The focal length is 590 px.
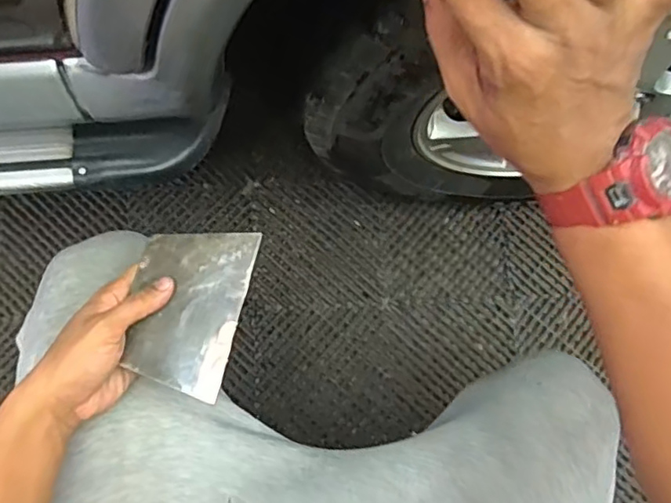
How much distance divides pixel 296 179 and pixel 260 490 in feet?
1.77

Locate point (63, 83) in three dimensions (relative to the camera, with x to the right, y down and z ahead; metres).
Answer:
(-0.237, -0.146, 0.511)

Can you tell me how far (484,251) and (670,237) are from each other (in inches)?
24.45

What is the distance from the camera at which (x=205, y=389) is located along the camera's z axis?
1.515 ft

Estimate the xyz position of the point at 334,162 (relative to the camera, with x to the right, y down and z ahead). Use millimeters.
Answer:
(-1, -112, 738)

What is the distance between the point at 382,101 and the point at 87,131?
1.100 feet

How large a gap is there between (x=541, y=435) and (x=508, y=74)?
410 millimetres

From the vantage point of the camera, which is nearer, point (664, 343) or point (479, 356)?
point (664, 343)

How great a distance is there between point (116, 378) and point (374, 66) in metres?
0.35

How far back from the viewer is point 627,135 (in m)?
0.30

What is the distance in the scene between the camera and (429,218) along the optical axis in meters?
0.94

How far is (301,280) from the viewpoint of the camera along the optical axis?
927 mm

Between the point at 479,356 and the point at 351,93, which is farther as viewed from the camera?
the point at 479,356

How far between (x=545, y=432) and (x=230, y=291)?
0.33 m

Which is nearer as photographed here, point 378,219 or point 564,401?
point 564,401

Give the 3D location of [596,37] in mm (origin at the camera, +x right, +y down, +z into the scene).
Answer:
(117, -96, 263)

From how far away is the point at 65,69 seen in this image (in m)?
0.50

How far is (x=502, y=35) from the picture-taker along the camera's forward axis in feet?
0.86

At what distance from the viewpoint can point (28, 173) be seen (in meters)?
0.66

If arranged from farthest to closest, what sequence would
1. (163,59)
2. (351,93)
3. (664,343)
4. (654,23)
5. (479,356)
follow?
(479,356) > (351,93) > (163,59) > (664,343) > (654,23)

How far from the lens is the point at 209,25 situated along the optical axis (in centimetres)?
38.9

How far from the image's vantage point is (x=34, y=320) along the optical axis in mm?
555

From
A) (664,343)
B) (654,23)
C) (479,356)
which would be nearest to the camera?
(654,23)
